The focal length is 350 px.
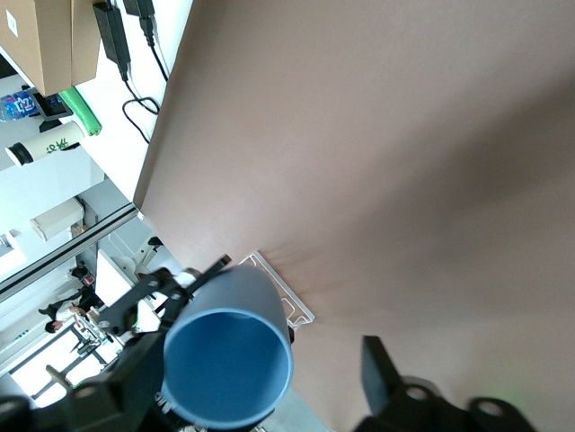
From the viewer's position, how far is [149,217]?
47.31 inches

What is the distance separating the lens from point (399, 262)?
0.587m

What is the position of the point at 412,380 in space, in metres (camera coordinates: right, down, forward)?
(0.274, 0.363, 0.770)

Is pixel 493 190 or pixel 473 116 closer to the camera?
pixel 473 116

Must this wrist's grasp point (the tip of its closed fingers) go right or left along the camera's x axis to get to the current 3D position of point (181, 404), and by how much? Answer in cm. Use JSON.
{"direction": "left", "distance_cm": 5.7}

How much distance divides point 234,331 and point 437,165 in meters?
0.324

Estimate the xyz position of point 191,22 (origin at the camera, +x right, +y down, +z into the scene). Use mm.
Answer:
(-161, -319, 567)

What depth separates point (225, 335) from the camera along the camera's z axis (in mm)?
293

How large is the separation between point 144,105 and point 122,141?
245 millimetres

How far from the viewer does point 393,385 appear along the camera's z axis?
4.46 inches

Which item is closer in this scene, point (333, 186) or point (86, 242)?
point (333, 186)

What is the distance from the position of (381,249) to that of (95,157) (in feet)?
3.471

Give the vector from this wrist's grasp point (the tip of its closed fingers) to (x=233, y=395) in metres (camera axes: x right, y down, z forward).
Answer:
(-0.029, 0.066, 0.080)

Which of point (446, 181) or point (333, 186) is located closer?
point (446, 181)

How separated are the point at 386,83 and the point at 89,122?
3.054 ft

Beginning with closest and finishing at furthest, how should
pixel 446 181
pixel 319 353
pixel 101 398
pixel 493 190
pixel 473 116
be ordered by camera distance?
pixel 101 398
pixel 473 116
pixel 493 190
pixel 446 181
pixel 319 353

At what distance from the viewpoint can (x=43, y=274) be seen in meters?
1.123

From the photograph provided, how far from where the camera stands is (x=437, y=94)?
0.397 meters

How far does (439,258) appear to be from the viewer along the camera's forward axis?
529mm

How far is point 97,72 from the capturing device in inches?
33.74

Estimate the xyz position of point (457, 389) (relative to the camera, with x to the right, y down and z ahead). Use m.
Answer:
(0.336, 0.343, 0.689)

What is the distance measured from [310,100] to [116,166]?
858 millimetres

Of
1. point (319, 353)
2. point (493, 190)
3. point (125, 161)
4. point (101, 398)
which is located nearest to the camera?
point (101, 398)

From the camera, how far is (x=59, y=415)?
0.326 feet

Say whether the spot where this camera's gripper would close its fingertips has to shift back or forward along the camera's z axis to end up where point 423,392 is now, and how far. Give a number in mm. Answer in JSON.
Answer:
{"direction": "back", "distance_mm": 60}

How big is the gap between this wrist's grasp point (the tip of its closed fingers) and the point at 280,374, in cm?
9.6

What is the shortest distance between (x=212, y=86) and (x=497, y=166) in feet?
1.560
